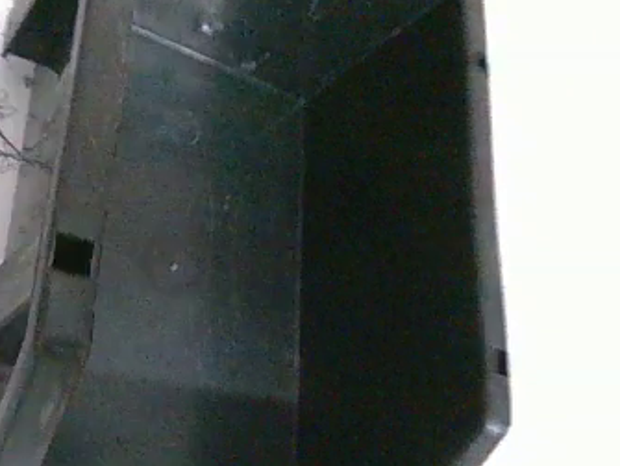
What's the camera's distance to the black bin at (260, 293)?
It's about 24 centimetres away.

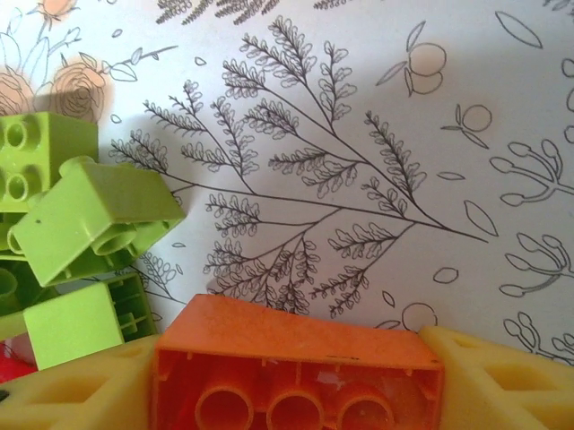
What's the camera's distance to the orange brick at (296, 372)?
It's about 8 centimetres away.

